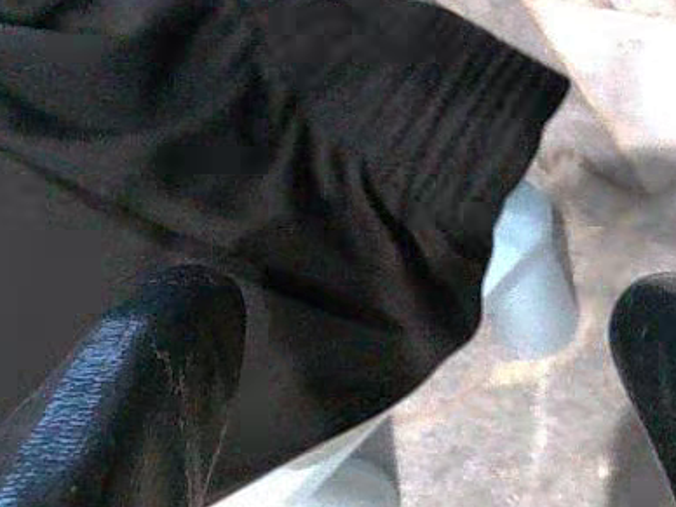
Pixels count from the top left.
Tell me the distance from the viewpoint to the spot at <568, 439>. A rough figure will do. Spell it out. Sixty-six centimetres
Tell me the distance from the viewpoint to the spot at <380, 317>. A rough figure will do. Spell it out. Fifteen centimetres
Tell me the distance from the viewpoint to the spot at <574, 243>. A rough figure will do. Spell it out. Seventy-three centimetres
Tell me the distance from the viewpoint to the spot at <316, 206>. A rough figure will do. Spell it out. Fifteen centimetres
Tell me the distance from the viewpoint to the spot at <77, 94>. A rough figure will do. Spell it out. Sixteen centimetres
